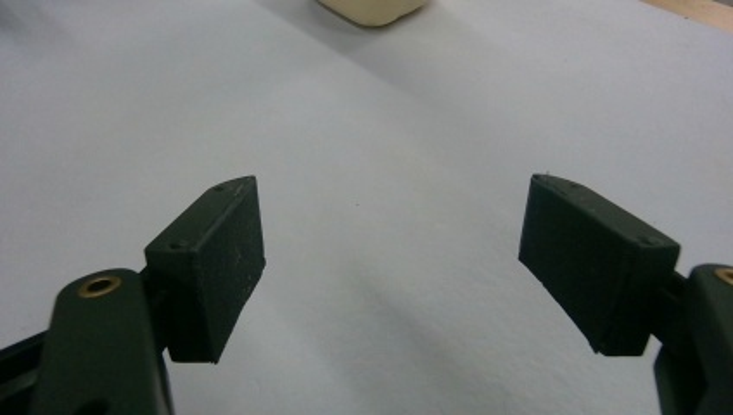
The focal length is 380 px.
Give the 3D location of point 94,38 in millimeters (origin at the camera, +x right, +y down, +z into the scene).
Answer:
(-181, -112, 249)

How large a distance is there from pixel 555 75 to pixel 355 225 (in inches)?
6.95

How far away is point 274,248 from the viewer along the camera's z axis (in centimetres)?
16.8

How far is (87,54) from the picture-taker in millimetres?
240

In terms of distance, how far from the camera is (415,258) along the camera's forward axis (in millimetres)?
168

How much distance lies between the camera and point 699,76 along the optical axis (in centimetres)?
25.0

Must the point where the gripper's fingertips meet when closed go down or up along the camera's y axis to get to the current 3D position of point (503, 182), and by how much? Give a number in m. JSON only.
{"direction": "up", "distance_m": 0.019}

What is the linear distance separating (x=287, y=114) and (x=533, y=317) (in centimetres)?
16.3

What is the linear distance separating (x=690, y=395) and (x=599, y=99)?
0.218m

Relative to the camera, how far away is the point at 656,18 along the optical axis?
0.293 meters

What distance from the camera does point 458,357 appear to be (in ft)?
0.474

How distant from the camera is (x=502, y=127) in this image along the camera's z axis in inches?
8.54

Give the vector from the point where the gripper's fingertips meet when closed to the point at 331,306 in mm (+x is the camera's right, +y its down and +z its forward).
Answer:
(-23, 34, 42)

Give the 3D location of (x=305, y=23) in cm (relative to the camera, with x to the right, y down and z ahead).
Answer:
(-4.4, -13.2, 26.9)

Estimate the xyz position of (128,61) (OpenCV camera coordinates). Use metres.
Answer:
(-0.151, -0.093, 0.237)

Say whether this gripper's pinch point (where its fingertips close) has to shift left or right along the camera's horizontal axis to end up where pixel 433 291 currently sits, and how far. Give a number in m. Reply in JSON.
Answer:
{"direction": "right", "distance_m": 0.020}

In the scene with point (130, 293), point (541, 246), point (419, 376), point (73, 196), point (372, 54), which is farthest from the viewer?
point (372, 54)

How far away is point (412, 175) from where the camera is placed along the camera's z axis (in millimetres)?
194

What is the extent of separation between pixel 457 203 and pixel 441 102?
0.074 metres

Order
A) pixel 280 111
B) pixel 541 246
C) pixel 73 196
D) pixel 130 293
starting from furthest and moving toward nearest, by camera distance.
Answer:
pixel 280 111 > pixel 73 196 > pixel 541 246 > pixel 130 293

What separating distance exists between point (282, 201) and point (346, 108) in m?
0.074

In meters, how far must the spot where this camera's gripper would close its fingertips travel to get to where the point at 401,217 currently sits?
0.068

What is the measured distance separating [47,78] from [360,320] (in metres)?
0.238

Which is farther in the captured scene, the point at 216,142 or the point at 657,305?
the point at 216,142

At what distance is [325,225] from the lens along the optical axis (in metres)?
0.176

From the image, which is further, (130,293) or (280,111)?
(280,111)

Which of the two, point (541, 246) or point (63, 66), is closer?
point (541, 246)
